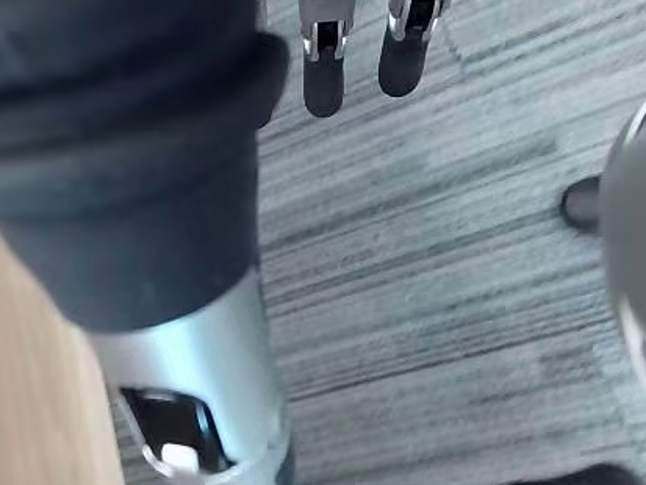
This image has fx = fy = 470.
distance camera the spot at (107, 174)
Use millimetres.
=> 60
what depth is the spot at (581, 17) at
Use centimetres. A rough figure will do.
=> 61
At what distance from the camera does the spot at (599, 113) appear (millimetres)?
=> 592
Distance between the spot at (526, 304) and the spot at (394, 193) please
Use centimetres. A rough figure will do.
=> 19
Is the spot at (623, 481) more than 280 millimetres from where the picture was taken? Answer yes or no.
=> yes
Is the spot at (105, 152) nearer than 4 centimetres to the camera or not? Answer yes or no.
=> no
